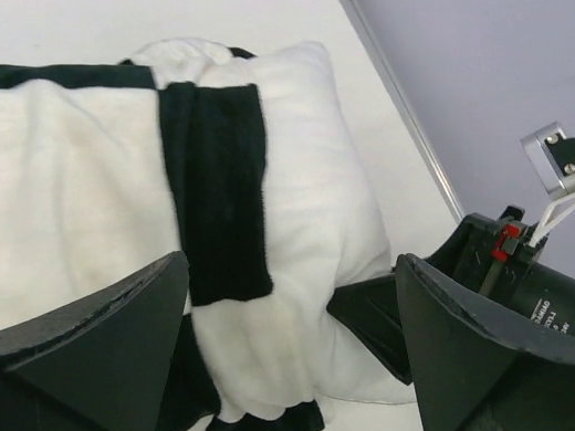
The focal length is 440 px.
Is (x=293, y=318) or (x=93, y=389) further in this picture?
(x=293, y=318)

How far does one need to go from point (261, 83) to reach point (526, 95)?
0.415 metres

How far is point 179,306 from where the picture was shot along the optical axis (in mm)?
140

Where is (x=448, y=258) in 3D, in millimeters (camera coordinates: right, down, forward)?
(87, 23, 231)

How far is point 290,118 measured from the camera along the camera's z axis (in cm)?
31.4

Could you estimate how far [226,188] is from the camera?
273 millimetres

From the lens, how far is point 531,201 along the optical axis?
604 millimetres

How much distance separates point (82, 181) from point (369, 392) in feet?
0.778

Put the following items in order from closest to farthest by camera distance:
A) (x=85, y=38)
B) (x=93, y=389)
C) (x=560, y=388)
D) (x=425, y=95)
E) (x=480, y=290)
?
(x=560, y=388) → (x=93, y=389) → (x=480, y=290) → (x=85, y=38) → (x=425, y=95)

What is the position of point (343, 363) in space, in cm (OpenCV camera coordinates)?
(3.8, 10.0, 29.3)

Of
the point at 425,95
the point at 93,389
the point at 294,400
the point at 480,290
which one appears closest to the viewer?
the point at 93,389

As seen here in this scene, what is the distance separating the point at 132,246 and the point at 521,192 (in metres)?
0.558

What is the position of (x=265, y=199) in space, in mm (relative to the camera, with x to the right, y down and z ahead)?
(-13, -10, 279)

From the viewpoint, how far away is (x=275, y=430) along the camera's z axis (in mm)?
346

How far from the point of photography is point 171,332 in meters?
0.133

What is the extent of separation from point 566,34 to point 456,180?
0.871 ft

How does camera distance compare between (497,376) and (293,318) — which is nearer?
(497,376)

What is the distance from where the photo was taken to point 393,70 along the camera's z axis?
693mm

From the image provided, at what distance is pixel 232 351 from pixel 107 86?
7.53 inches

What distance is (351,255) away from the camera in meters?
0.287

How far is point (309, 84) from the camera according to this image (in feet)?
1.122

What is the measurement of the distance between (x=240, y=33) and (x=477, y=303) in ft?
1.834

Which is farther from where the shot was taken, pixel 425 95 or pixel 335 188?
pixel 425 95
